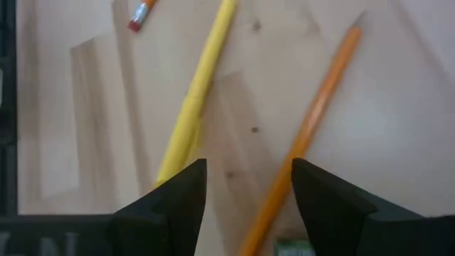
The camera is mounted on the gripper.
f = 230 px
**The orange pencil near x=313, y=131 stays put; if you carried the yellow pencil near x=195, y=100 there, would you move it right or left across the image?**
Right.

**Which vertical direction in image space decreases the gripper's distance from the yellow pencil near x=195, y=100?**
Up.

